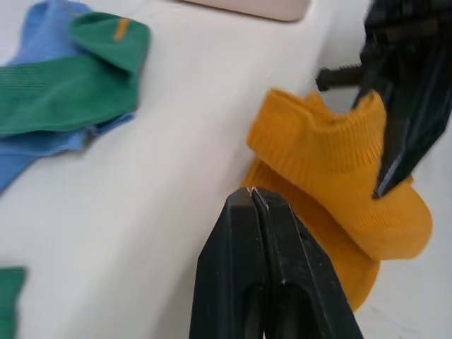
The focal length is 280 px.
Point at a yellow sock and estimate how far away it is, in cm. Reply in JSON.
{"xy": [325, 152], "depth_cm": 10.6}
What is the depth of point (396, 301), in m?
0.14
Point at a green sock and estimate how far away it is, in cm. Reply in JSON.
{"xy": [75, 92], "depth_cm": 19.0}
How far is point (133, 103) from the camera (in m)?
0.21
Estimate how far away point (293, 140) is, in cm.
11.8
